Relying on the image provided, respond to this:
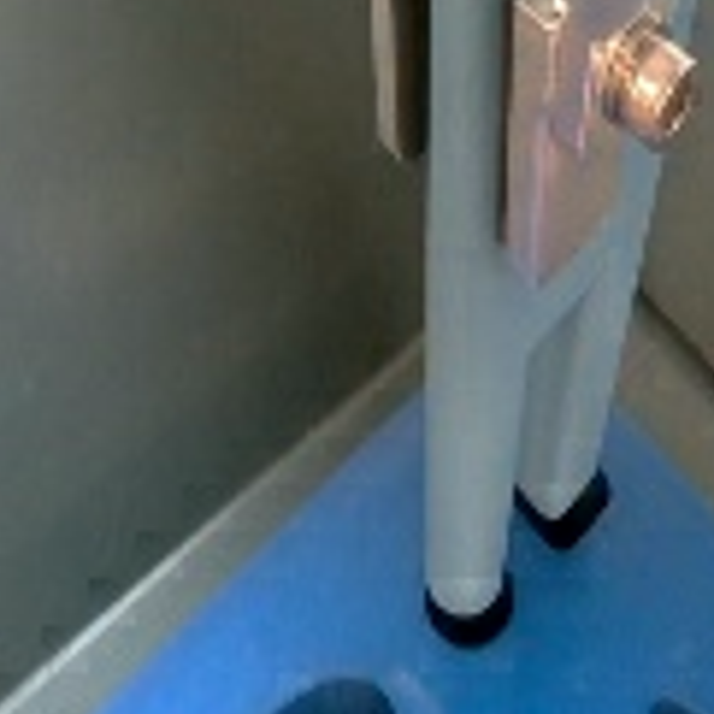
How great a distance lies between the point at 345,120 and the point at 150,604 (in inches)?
4.99

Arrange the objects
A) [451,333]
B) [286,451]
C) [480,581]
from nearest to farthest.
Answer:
[451,333], [480,581], [286,451]

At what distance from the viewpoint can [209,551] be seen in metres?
0.299

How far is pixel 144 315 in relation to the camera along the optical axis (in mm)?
266

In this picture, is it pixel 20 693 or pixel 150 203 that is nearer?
pixel 150 203

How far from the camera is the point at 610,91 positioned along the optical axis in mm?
117

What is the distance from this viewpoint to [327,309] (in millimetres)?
301

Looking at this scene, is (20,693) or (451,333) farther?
(20,693)

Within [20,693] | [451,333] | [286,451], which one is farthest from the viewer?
[286,451]

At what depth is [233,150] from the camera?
264 millimetres

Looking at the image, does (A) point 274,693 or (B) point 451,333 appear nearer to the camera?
(B) point 451,333

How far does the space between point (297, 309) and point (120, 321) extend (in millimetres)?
57

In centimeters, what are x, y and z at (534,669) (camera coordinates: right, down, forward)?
(4.3, 5.7, 22.2)

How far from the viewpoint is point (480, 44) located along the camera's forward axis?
0.126m

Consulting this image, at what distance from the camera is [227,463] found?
0.299m

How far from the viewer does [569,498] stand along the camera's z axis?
225 mm

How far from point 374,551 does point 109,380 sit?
3.37 inches

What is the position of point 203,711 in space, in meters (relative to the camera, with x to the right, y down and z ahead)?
(-0.036, 0.063, 0.225)

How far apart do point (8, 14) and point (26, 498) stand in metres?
0.100

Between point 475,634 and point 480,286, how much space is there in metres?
0.092

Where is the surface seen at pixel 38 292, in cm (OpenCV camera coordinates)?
(-8.2, -1.3, 24.8)

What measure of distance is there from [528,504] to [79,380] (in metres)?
0.125

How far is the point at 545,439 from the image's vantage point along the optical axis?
0.701ft
